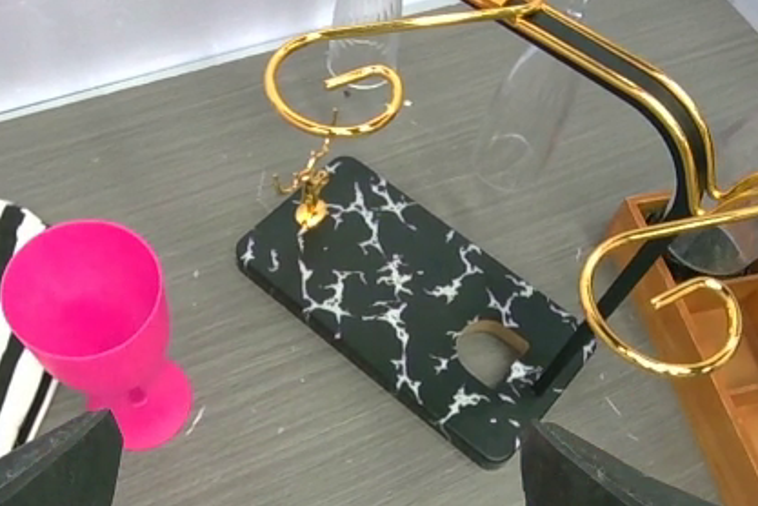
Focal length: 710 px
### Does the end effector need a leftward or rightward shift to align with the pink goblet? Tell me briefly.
Measured against the claw, the pink goblet lies left.

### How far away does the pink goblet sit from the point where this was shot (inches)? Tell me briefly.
The range from the camera to the pink goblet is 16.7 inches.

